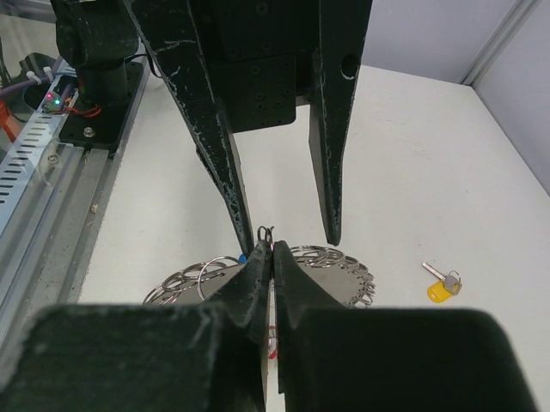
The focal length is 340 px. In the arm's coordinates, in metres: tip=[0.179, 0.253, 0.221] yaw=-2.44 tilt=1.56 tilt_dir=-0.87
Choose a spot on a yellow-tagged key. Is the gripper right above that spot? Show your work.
Yellow-tagged key: at (438, 293)
Where the gripper would land: (227, 364)
Error right in the image ≈ 0.248 m
Error up in the image ≈ 0.092 m
Image right, in the arm's axes = (cos(yaw), sin(yaw)) = (cos(-2.44), sin(-2.44)) = (-0.764, -0.645)
Image up, in the arm's axes = (-sin(yaw), cos(yaw)) = (0.645, -0.764)
Move = error right × image right + error up × image up = 0.248 × (-0.764, -0.645) + 0.092 × (0.645, -0.764) = (-0.130, -0.230) m
Target = tip + move = (0.179, 0.253) + (-0.130, -0.230) = (0.049, 0.023) m
Distance to move = √((-0.130)² + (-0.230)²) = 0.264 m
Lined up (within 0.02 m)? 0.264 ≥ 0.02, so no
